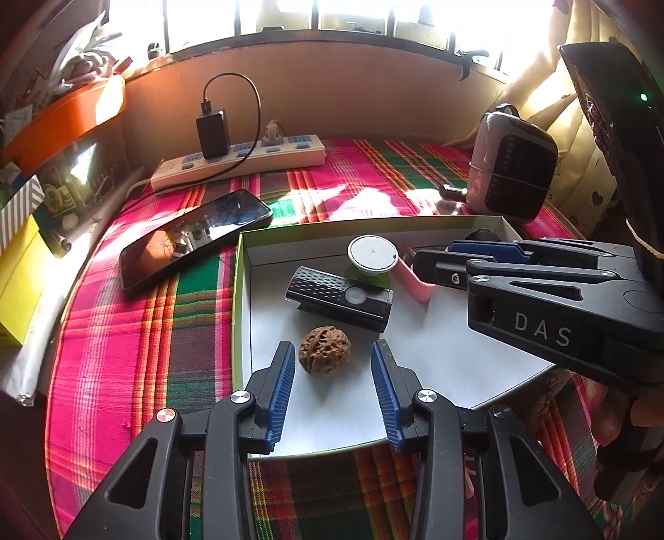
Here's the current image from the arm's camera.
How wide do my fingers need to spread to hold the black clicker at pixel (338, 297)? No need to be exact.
27mm.

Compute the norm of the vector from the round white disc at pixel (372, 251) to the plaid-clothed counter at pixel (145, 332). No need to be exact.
178mm.

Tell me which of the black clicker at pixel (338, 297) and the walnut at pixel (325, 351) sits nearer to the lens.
The walnut.

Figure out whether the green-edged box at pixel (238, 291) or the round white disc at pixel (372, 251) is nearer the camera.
The green-edged box.

